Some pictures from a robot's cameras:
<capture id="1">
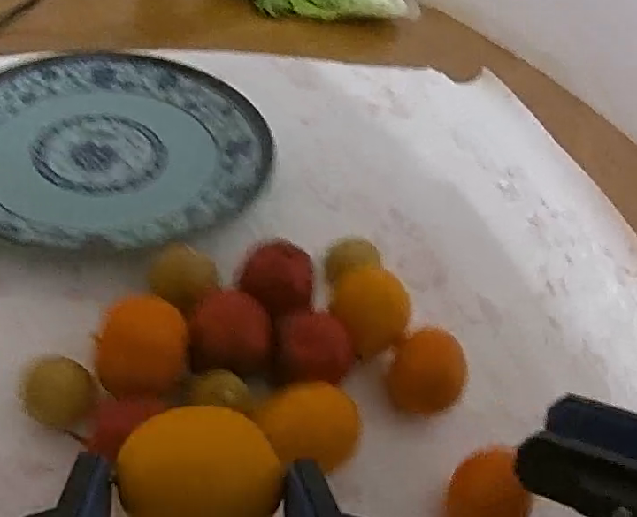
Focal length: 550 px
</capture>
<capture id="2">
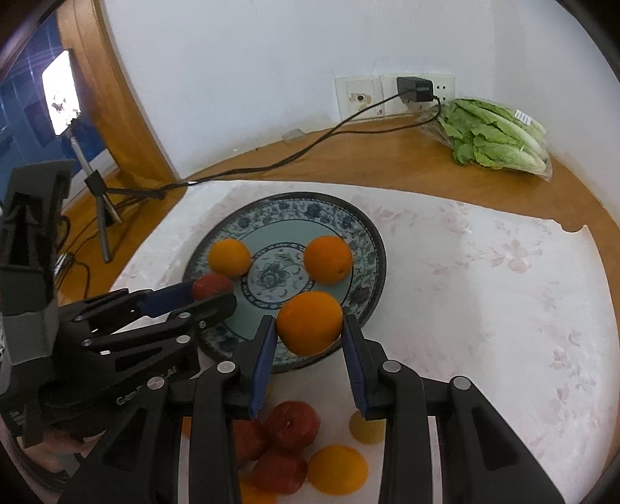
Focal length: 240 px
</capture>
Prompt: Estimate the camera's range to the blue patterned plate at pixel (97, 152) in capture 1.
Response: 10.1 inches.

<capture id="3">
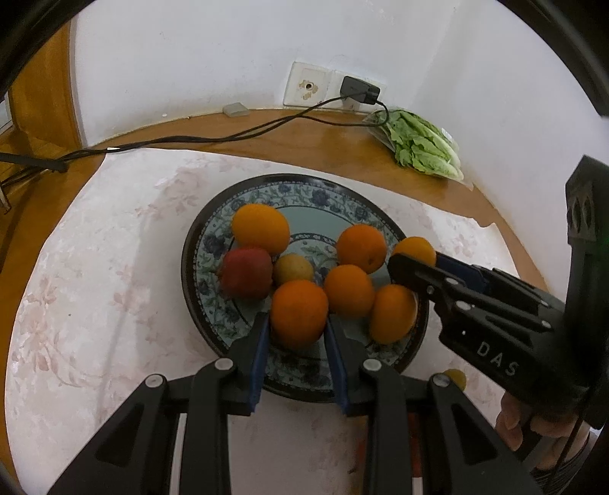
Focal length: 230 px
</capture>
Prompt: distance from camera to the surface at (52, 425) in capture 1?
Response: Roughly 6.0 inches.

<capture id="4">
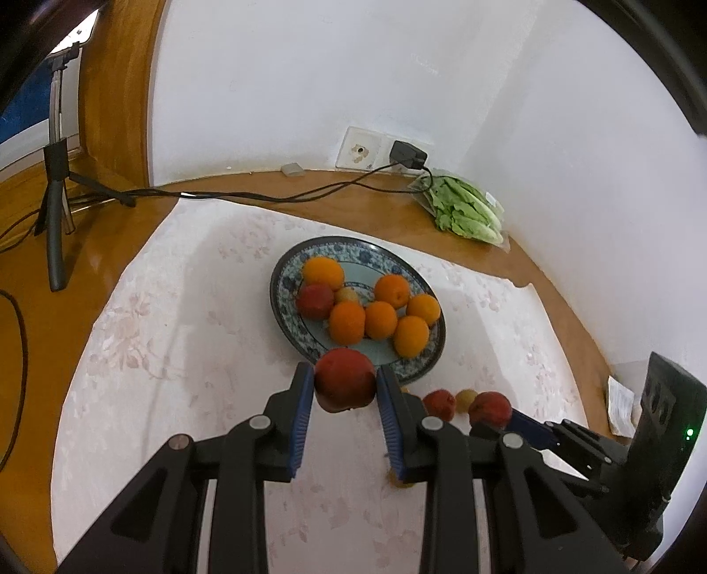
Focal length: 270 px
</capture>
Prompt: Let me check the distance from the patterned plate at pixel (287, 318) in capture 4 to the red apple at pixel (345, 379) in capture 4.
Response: I get 4.4 inches.

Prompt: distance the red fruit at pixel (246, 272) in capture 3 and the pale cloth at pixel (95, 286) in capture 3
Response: Approximately 4.3 inches.

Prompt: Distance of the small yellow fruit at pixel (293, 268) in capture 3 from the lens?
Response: It's 5.3 inches away.

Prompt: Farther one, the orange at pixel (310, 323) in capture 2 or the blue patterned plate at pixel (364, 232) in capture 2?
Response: It's the blue patterned plate.

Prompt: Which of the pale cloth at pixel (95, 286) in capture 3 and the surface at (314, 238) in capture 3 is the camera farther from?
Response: The surface at (314, 238) in capture 3 is the farther one.

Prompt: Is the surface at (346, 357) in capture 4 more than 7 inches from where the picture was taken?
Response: no

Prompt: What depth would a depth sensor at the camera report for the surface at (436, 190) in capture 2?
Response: It's about 9.5 inches away.

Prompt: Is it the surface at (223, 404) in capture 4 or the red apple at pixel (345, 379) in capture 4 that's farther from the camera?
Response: The surface at (223, 404) in capture 4 is deeper.

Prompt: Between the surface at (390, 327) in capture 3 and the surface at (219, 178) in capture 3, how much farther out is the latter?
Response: 3.0 inches farther.

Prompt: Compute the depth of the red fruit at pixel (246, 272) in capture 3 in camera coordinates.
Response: 4.7 inches, roughly.

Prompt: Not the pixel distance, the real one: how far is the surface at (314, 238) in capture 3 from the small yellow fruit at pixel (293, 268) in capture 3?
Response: It comes to 2.0 inches.

